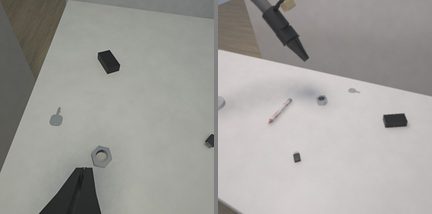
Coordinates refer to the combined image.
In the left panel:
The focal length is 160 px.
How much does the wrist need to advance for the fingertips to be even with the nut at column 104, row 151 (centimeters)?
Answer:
16.2 cm
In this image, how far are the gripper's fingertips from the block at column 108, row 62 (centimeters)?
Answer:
35.8 cm
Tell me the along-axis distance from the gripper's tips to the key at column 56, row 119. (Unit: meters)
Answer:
0.210 m
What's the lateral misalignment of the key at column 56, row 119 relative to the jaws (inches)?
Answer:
3.8 in left
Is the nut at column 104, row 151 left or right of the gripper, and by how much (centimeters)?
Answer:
1.8 cm right
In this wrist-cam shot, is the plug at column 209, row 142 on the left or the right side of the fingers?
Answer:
Right
